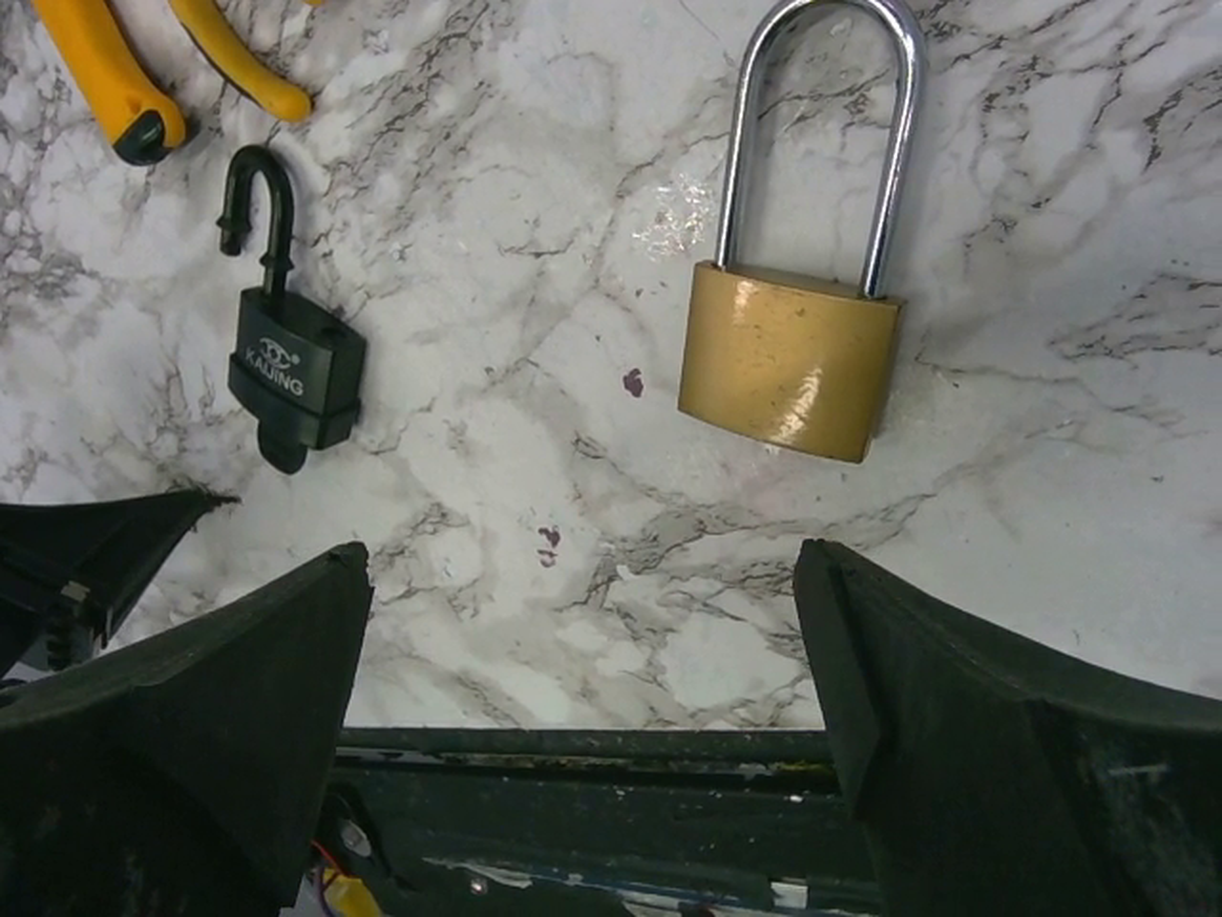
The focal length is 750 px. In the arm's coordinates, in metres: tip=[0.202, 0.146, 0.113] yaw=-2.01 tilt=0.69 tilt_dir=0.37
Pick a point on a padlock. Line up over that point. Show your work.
Padlock: at (787, 352)
Going straight down, the gripper lands at: (745, 429)
Error right in the image ≈ 0.010 m
Error up in the image ≈ 0.023 m
Image right, in the arm's axes = (cos(yaw), sin(yaw)) = (cos(-2.01), sin(-2.01)) = (-0.425, -0.905)
Image up, in the arm's axes = (-sin(yaw), cos(yaw)) = (0.905, -0.425)
Move = error right · image right + error up · image up = 0.010 · (-0.425, -0.905) + 0.023 · (0.905, -0.425) = (0.017, -0.019) m
Target = tip + move = (0.202, 0.146) + (0.017, -0.019) = (0.219, 0.127) m
Distance to move = √(0.017² + (-0.019)²) = 0.025 m
Already lined up (within 0.02 m)? 0.025 ≥ 0.02, so no
